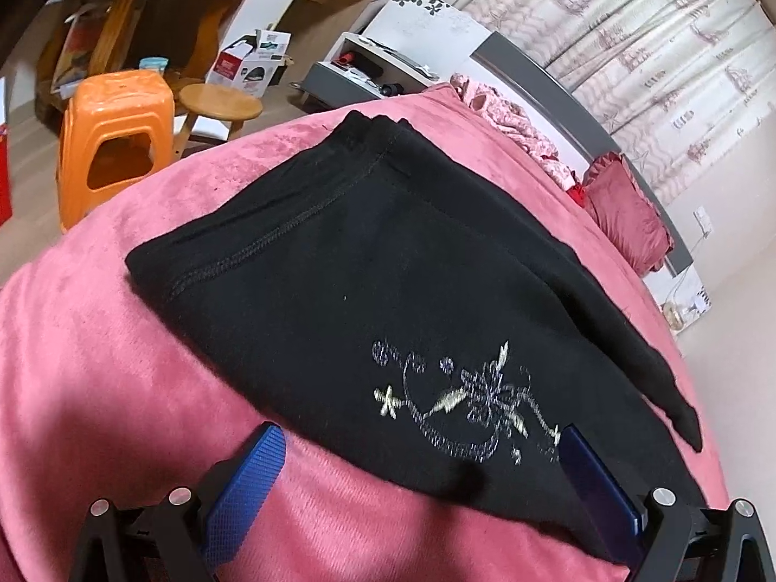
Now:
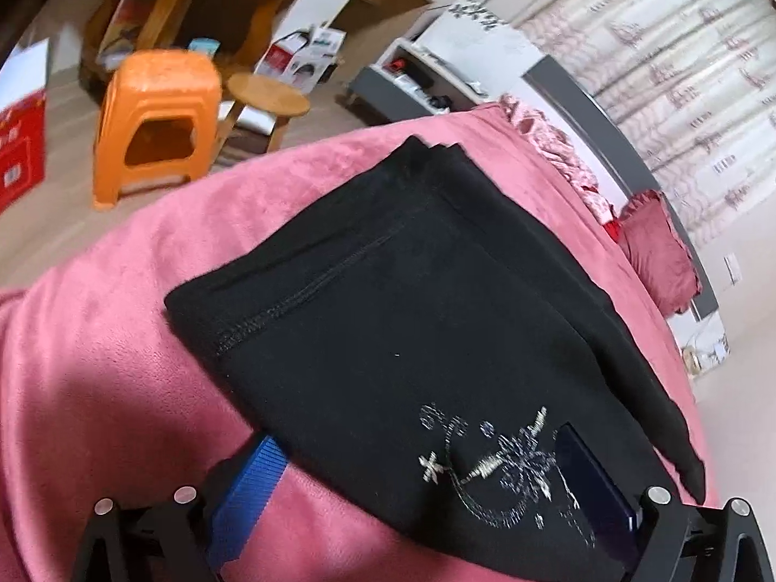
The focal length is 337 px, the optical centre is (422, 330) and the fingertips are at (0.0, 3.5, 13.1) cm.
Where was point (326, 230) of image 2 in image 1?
[274, 195]
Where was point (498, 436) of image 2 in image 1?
[460, 371]
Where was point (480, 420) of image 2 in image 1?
[438, 356]
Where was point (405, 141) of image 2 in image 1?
[346, 116]
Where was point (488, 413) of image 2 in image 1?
[447, 350]
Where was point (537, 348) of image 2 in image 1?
[497, 292]
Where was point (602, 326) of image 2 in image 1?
[567, 273]
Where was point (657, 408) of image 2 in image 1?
[638, 355]
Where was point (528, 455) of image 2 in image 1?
[495, 390]
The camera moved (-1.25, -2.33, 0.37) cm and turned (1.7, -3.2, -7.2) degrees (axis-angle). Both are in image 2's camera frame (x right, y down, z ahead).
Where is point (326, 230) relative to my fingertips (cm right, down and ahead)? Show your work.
Match in image 1: (274, 195)
Lens distortion: too large to triangulate
Depth by eye ≈ 14.3 cm
Right of the camera ≈ -4.3 cm
Down from the camera ≈ -4.5 cm
Offset = (right, down, depth) − fingertips = (-4.3, -4.5, 14.3) − (0.0, 3.5, 13.1) = (-4.3, -8.0, 1.2) cm
If I closed now, would that point be between the fingertips? no
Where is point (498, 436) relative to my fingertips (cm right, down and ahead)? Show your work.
Match in image 1: (460, 371)
Lens distortion: too large to triangulate
Depth by eye ≈ 14.5 cm
Right of the camera ≈ 3.4 cm
Down from the camera ≈ 4.8 cm
Offset = (right, down, depth) − fingertips = (3.4, 4.8, 14.5) − (0.0, 3.5, 13.1) = (3.4, 1.3, 1.4) cm
If I closed now, would that point be between the fingertips? maybe
